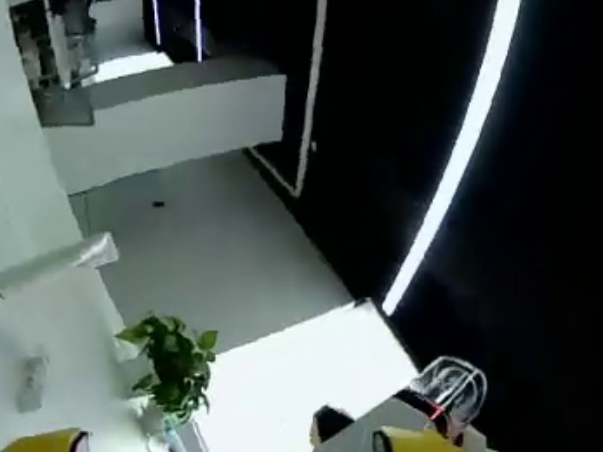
Which object lies further away from the lens, the spot at (110, 160) or the spot at (11, 206)?
Answer: Probably the spot at (110, 160).
I'd like the distance from the camera to the spot at (329, 336).
Answer: It's 9.9ft away.
The spot at (410, 263) — depth?
Answer: That's 8.1ft.
closest to cam between the spot at (51, 353) and the spot at (242, 176)?
Answer: Should be the spot at (51, 353).
distance camera the spot at (132, 292)
Answer: Depth: 9.5ft.
